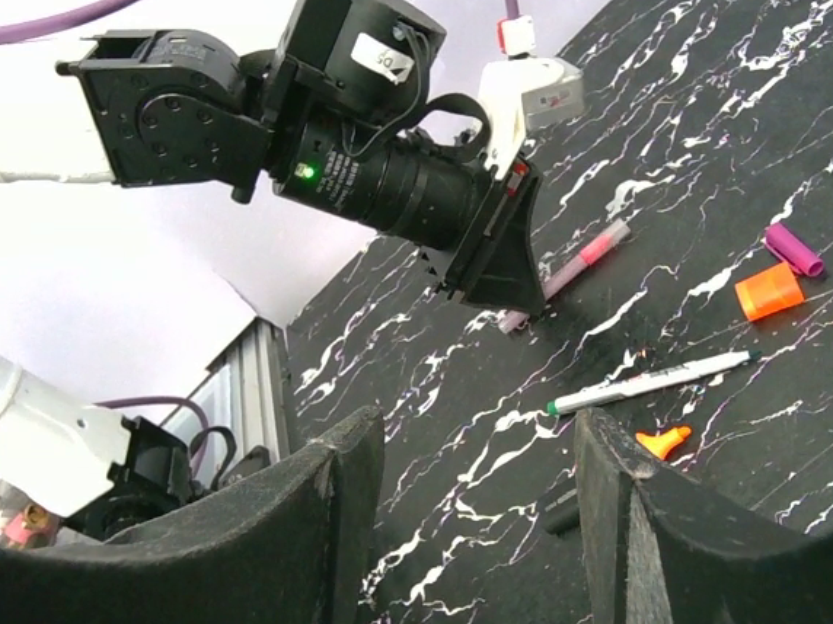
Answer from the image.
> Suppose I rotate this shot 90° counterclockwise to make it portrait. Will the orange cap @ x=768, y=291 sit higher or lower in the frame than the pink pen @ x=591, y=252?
Higher
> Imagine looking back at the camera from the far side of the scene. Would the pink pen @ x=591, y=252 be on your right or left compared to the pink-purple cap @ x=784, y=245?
Right
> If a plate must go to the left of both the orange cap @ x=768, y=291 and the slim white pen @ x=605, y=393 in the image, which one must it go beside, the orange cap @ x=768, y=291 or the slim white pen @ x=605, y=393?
The slim white pen
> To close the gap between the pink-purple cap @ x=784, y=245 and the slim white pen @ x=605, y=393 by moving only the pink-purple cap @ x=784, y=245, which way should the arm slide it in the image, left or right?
Left
